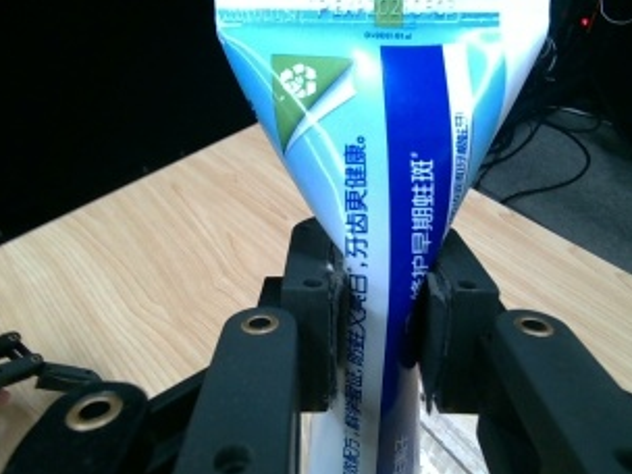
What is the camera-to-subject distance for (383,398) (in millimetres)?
92

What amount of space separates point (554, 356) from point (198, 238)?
0.43 metres

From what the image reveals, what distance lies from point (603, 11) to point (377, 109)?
68.89 inches

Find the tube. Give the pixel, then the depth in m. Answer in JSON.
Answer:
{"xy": [383, 198], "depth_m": 0.081}

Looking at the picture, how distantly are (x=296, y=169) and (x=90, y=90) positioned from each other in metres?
0.69

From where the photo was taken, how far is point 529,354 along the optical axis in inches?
2.55

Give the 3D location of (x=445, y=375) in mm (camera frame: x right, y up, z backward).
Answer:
(23, -25, -79)

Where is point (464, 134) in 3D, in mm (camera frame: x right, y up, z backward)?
(26, 18, -79)

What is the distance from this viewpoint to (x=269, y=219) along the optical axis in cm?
47.6

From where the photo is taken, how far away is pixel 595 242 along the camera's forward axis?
4.209 ft

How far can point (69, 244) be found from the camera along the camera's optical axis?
46.6 cm

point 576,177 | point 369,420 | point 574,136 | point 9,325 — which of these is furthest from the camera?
point 574,136

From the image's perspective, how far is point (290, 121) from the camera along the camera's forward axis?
0.270ft

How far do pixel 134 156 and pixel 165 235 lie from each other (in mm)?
346

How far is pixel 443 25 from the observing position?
0.253 ft

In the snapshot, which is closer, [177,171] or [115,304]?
[115,304]

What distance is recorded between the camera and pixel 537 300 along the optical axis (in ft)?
1.26

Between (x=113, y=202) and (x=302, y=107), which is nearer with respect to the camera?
(x=302, y=107)
